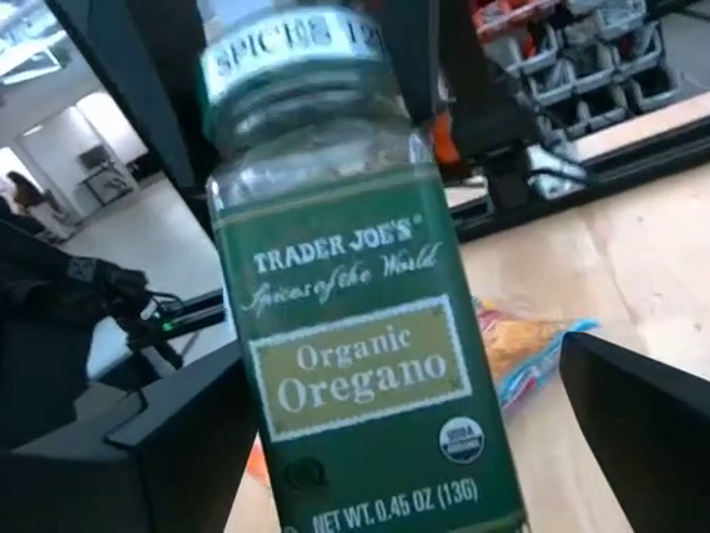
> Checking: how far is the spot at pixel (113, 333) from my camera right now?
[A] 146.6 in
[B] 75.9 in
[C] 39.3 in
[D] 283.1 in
C
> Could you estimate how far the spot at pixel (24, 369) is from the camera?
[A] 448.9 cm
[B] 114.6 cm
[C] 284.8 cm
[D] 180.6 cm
B
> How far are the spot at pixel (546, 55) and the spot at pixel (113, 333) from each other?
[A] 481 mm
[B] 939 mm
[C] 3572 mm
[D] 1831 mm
D
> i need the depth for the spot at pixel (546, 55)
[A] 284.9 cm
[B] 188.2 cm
B
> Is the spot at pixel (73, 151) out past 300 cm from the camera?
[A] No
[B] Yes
B
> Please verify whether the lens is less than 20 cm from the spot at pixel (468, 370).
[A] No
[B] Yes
B
